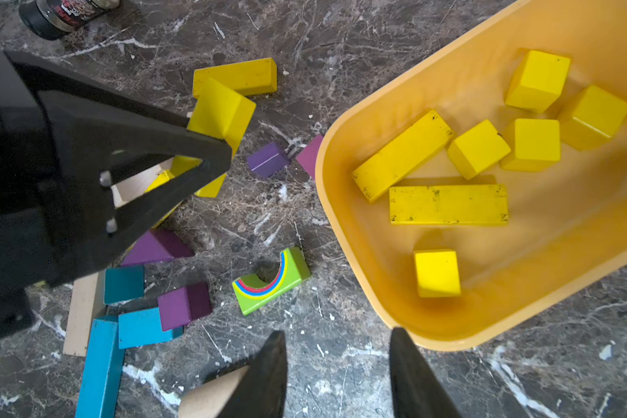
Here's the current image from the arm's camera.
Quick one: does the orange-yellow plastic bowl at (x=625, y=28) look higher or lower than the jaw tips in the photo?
The orange-yellow plastic bowl at (x=625, y=28) is higher in the photo.
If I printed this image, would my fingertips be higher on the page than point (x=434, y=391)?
Yes.
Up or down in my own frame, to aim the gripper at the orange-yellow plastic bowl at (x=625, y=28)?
Shift up.
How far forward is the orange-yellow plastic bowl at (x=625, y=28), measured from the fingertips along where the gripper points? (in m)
0.151m along the approach axis.
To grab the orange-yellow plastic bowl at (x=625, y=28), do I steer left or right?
I'm going with right.
